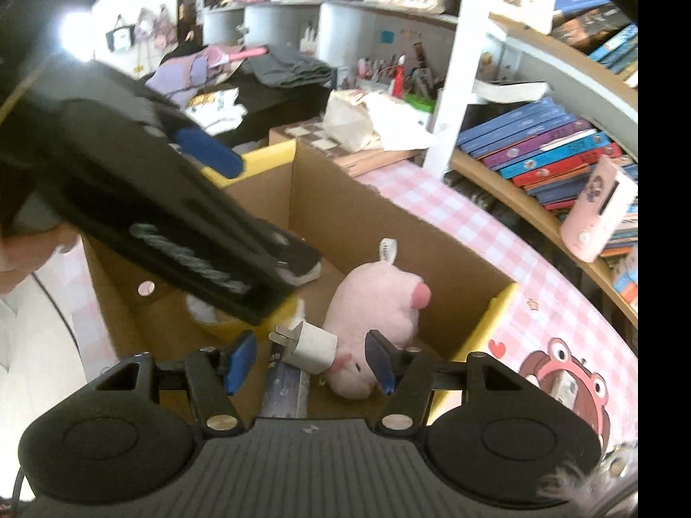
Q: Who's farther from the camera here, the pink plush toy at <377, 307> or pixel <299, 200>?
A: Pixel <299, 200>.
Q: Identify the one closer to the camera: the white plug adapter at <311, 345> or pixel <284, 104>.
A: The white plug adapter at <311, 345>.
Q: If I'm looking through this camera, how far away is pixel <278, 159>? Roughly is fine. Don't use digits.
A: Twenty-seven centimetres.
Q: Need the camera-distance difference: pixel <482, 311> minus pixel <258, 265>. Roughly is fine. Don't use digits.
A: Eleven centimetres.
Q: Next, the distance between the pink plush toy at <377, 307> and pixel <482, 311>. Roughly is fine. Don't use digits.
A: Eight centimetres.
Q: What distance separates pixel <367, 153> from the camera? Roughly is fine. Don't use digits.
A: Forty-four centimetres.
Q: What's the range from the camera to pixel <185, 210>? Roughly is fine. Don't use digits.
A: Seven centimetres.
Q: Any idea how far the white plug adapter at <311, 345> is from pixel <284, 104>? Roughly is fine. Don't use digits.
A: Fifty-eight centimetres.
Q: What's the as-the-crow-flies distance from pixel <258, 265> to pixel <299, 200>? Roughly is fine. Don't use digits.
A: Twenty-four centimetres.
